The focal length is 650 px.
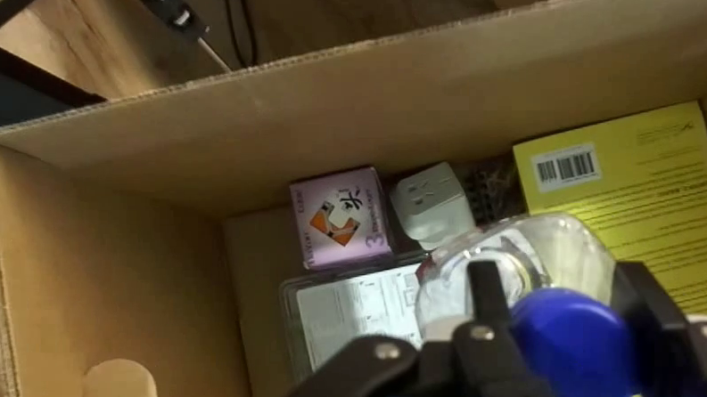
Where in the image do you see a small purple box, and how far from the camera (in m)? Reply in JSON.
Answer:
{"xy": [342, 219], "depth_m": 0.462}

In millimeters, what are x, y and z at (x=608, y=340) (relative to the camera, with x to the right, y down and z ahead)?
(58, 32, 141)

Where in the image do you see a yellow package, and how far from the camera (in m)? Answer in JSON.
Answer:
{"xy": [645, 182], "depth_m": 0.449}

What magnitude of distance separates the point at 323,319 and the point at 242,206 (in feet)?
0.350

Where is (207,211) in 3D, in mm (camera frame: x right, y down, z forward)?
(-107, 11, 509)

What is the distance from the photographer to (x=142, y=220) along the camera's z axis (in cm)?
41.5

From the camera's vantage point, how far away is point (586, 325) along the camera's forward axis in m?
0.142

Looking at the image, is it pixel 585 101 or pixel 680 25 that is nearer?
pixel 680 25

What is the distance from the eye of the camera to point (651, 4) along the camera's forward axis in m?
0.276

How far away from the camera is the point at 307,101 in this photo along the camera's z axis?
0.324 metres

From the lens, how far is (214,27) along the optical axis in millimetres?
1535

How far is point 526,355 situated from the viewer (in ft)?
0.467

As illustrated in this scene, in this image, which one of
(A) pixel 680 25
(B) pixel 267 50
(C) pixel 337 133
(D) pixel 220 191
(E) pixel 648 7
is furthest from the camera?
(B) pixel 267 50

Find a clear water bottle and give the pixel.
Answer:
(574,353)

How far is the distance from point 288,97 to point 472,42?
0.089m

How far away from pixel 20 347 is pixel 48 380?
0.069 feet

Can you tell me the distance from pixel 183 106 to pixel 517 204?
0.281m

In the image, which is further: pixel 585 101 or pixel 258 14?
pixel 258 14

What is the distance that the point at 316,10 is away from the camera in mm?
1498

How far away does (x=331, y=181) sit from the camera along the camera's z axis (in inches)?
18.43

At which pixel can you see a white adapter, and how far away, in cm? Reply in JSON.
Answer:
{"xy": [431, 203], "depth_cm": 46.2}
